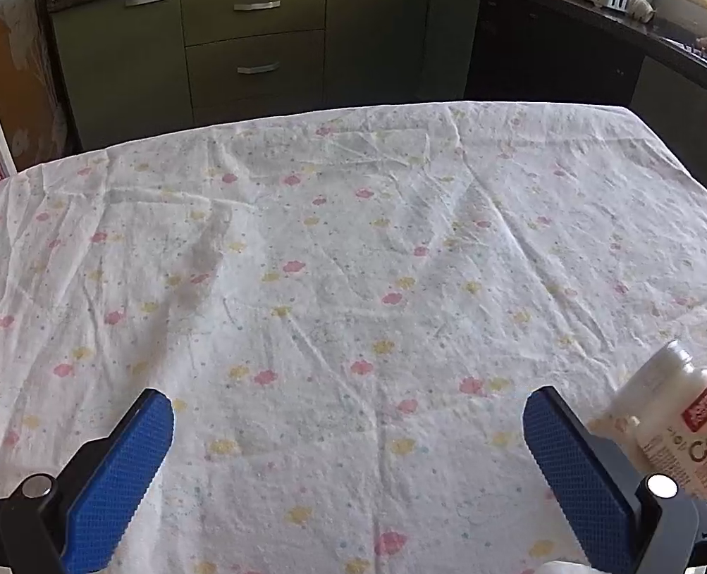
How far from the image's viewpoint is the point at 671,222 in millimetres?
286

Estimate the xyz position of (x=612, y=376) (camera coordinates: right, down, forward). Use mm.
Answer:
(128, 45, 185)

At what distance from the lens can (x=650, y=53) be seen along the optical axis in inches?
27.07

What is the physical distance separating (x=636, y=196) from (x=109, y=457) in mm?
388

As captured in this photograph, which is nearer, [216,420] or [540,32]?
[216,420]

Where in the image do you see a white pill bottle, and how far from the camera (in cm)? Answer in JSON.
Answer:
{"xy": [693, 425], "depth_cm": 12.5}

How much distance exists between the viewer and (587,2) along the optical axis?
0.97 metres

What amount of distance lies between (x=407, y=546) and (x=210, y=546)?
70 millimetres

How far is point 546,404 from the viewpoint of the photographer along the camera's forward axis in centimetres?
9.9

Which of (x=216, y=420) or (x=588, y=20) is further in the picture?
(x=588, y=20)

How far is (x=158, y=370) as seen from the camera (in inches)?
6.79

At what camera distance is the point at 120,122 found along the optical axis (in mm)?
1188

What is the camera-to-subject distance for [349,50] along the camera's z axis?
134.5cm

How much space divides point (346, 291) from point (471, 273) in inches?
2.71

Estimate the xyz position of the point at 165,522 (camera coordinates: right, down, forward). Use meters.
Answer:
(-0.068, 0.086, 0.131)

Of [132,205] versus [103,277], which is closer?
[103,277]

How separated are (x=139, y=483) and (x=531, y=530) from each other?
0.14 m

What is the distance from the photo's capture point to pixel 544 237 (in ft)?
0.84
